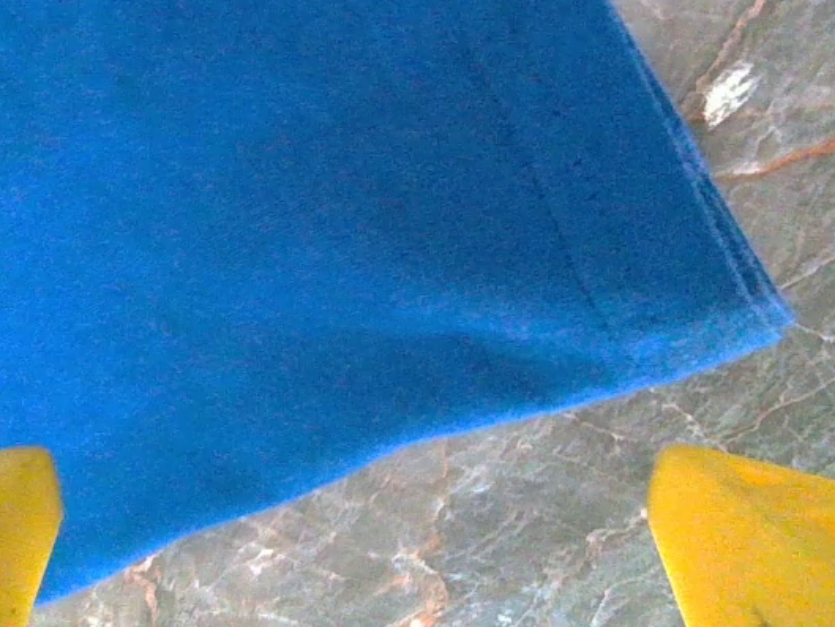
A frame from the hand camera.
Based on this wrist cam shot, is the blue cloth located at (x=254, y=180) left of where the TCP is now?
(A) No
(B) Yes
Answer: (B)
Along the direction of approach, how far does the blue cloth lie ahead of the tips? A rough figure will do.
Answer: 0.03 m.
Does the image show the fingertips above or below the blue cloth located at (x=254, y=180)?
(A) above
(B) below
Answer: (B)
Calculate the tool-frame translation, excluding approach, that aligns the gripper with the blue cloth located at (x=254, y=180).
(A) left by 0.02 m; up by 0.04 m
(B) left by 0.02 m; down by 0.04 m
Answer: (A)
